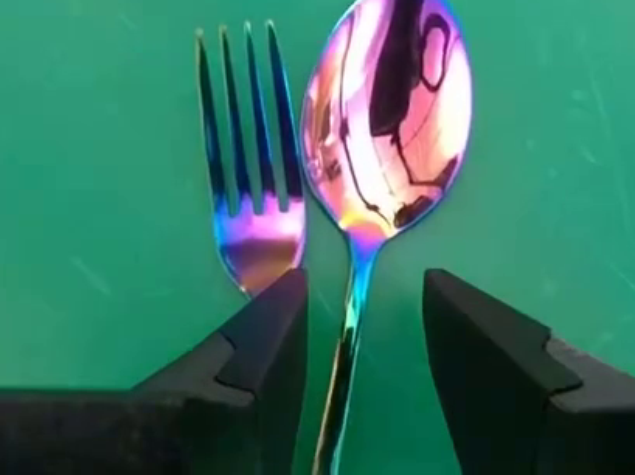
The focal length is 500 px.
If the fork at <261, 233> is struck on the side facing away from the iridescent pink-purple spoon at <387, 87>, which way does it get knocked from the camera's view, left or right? right
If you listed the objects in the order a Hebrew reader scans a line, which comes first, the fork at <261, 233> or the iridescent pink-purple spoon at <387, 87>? the iridescent pink-purple spoon
